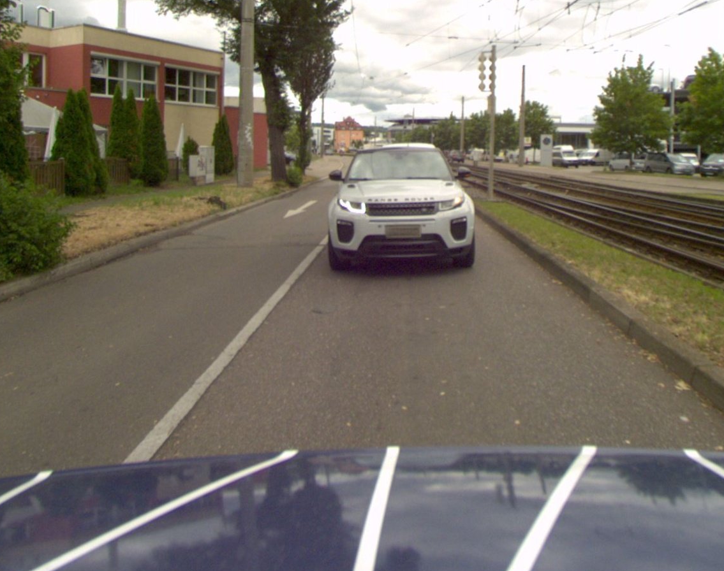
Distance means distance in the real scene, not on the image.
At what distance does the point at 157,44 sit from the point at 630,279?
1094 inches

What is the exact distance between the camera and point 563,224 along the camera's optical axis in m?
13.6

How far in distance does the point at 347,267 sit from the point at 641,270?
13.5 feet

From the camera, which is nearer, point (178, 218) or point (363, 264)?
point (363, 264)

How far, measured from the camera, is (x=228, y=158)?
95.6 feet

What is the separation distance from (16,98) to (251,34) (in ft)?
44.7

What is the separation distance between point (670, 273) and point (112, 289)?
7765 mm

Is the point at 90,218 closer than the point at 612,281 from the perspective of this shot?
No

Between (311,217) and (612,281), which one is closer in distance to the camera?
(612,281)

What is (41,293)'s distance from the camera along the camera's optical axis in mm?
7350

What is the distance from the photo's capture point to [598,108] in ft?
155

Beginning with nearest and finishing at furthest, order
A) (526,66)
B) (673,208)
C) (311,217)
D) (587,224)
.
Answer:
(587,224) → (311,217) → (673,208) → (526,66)

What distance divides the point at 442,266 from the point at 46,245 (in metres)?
4.75

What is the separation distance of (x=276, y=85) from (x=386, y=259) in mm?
17971

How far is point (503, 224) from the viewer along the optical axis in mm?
12404

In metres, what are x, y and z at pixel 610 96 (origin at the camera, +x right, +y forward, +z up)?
(20.96, 45.41, 15.62)

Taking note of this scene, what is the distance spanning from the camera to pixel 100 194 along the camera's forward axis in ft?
57.1

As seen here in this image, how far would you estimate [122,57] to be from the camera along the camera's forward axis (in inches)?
1051

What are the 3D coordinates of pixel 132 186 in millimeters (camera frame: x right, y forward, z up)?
(-8372, 21635, 3724)

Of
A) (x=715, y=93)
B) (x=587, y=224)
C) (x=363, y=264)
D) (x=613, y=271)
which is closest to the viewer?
(x=363, y=264)

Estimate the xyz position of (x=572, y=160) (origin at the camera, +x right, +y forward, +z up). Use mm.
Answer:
(26798, 70457, 15686)

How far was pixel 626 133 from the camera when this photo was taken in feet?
148

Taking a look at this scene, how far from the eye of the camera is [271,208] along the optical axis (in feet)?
58.7
